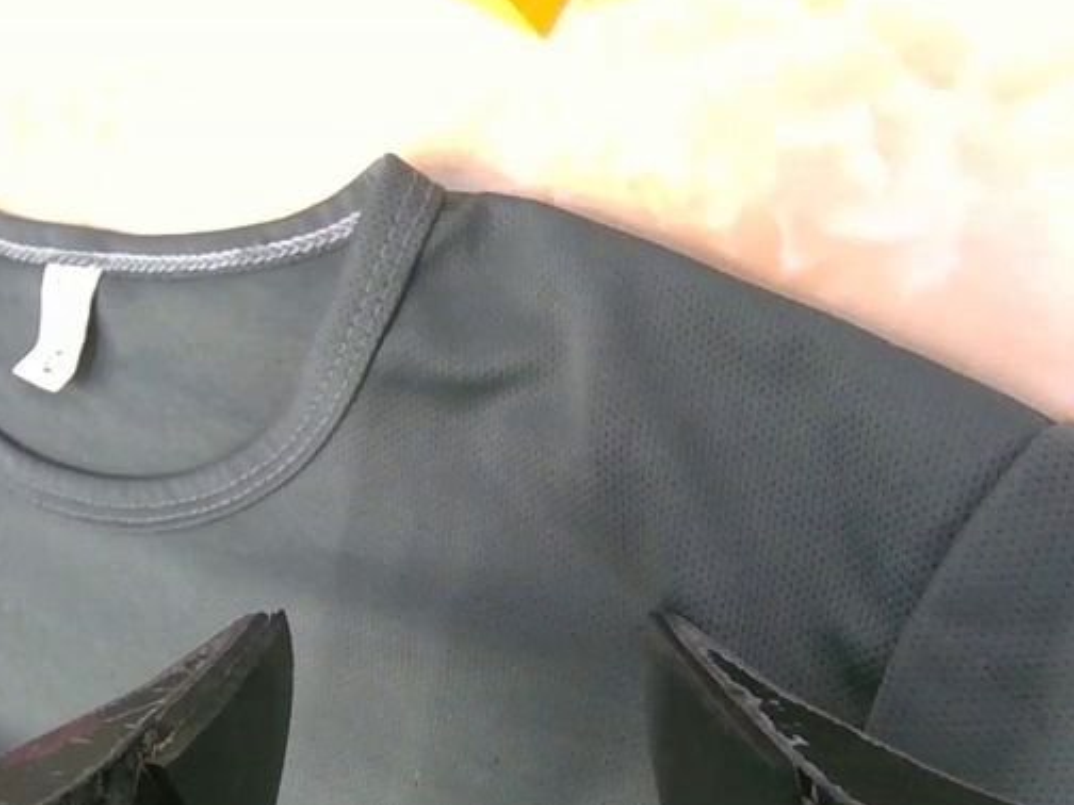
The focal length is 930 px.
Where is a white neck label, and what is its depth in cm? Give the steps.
Location: (69, 282)
Opposite edges: (39, 386), (77, 266)
Size in pixels = sqrt((77 - 39)**2 + (386 - 266)**2) = 126 px
Actual size ~ 3.0 cm
Distance = focal length * actual size / size in pixels = 930 * 3.0 / 126 = 22.1 cm
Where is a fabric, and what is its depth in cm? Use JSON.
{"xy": [437, 422], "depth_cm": 16.3}
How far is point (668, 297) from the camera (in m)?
0.146
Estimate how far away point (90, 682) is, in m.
0.206
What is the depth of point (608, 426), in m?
0.149
